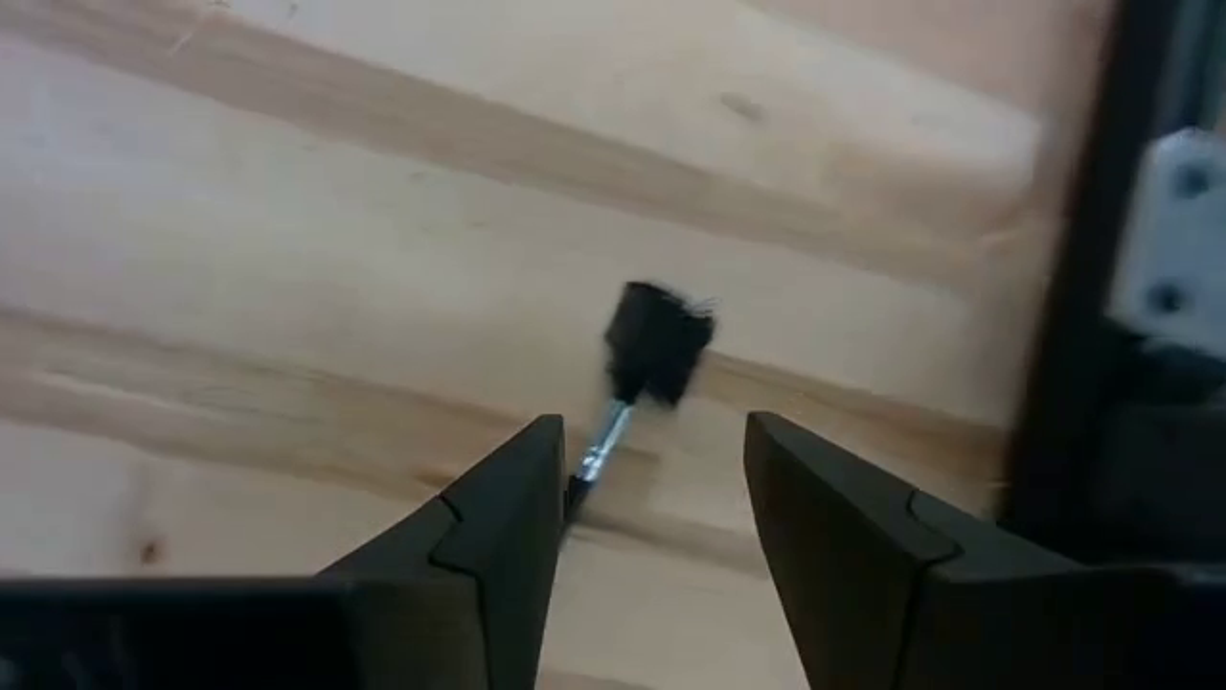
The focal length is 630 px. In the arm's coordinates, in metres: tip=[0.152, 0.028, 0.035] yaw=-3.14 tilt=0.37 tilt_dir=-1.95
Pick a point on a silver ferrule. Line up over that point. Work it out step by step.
Silver ferrule: at (619, 409)
Where the gripper would land: (624, 411)
Offset right in the picture ~ -0.001 m
Offset up in the picture ~ 0.001 m
Picture right, in the arm's axes = (cos(yaw), sin(yaw)) = (cos(-3.14), sin(-3.14)) = (-1.000, -0.002)
Picture up, in the arm's axes = (-sin(yaw), cos(yaw)) = (0.002, -1.000)
Move = offset right * picture right + offset up * picture up = -0.001 * (-1.000, -0.002) + 0.001 * (0.002, -1.000) = (0.001, -0.001) m
New position = tip + move = (0.152, 0.028) + (0.001, -0.001) = (0.153, 0.027) m
Distance to move = sqrt(0.001**2 + (-0.001)**2) = 0.001 m
Lined up to begin with (within 0.02 m)? 0.001 < 0.02, so yes
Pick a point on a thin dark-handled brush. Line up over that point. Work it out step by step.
Thin dark-handled brush: at (661, 328)
Where the gripper would land: (624, 411)
Offset right in the picture ~ 0.009 m
Offset up in the picture ~ 0.021 m
Picture right, in the arm's axes = (cos(yaw), sin(yaw)) = (cos(-3.14), sin(-3.14)) = (-1.000, -0.002)
Picture up, in the arm's axes = (-sin(yaw), cos(yaw)) = (0.002, -1.000)
Move = offset right * picture right + offset up * picture up = 0.009 * (-1.000, -0.002) + 0.021 * (0.002, -1.000) = (-0.009, -0.021) m
New position = tip + move = (0.152, 0.028) + (-0.009, -0.021) = (0.143, 0.007) m
Distance to move = sqrt((-0.009)**2 + (-0.021)**2) = 0.023 m
Lined up to begin with (within 0.02 m)? 0.023 >= 0.02, so no
